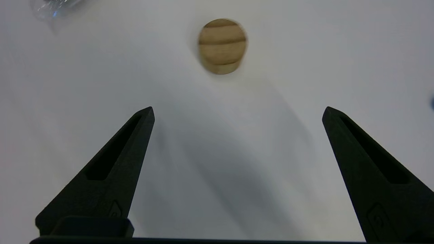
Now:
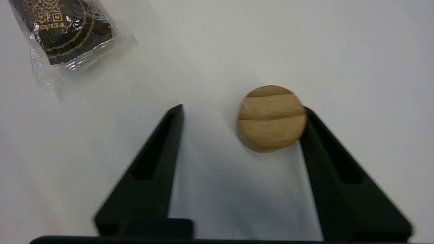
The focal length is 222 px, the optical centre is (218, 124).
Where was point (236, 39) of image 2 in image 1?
out of view
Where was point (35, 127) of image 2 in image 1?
[37, 54]
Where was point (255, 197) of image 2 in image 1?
[211, 105]
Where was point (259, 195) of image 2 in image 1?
[214, 103]
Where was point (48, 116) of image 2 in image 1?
[46, 45]
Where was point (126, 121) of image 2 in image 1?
[110, 50]
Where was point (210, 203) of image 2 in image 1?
[177, 109]
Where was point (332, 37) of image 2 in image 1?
out of view
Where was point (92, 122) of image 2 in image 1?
[83, 50]
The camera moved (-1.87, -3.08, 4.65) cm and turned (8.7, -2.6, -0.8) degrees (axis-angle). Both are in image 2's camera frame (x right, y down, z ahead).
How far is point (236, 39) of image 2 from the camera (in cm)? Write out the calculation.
In image 1: out of view, so can't triangulate
Depth ≈ 15.6 cm
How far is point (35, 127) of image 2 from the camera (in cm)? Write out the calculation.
In image 1: (37, 54)
Lens distortion: small
Without the rotation = (37, 54) rotated by (-8.7, 2.6, 0.8) degrees = (60, 89)
Disparity in y = 89 - 127 = -38 px
Pixels from centre = 89 - 124 = -35 px
Depth = (focal length × move down - pixels from centre × move ahead) / disparity = (222 × (-3.08) - (-35) × 4.65) / (-38) = (-683.76 - (-162.75)) / (-38) = -521.01 / (-38) = 13.7 cm
